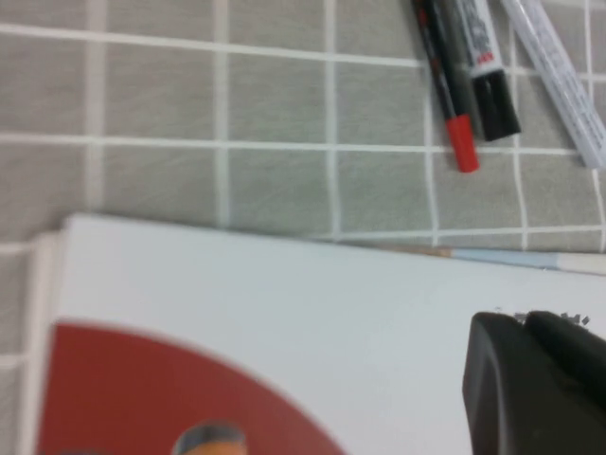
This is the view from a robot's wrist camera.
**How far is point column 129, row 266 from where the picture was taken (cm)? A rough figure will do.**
Approximately 21 centimeters.

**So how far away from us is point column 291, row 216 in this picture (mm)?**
Roughly 239 millimeters from the viewpoint.

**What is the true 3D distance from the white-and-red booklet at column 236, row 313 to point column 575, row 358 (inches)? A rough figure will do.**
I get 6 inches.

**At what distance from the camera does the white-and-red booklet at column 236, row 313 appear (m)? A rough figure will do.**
The depth is 0.23 meters.

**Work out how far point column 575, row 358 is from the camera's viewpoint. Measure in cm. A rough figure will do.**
Roughly 9 centimeters from the viewpoint.

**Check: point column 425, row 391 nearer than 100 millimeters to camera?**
no

